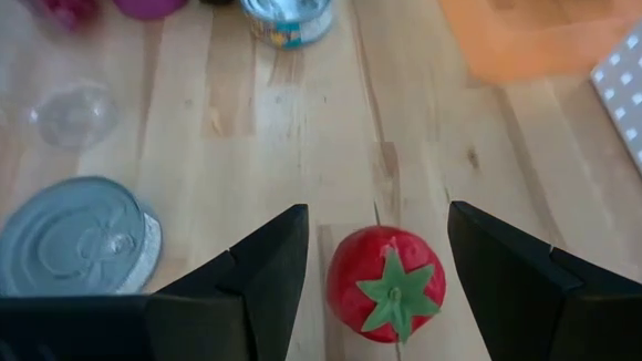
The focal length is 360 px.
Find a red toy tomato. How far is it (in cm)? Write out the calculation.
Pixel: (384, 275)
Endpoints: (343, 241), (424, 322)
Size in pixels = √((424 - 343)² + (322 - 241)²) = 115 px
Actual size ≈ 6.1 cm
Depth = focal length · actual size / size in pixels = 360 · 6.1 / 115 = 19.1 cm
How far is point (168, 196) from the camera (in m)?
0.263
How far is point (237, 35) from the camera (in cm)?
33.8
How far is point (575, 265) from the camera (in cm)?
6.7
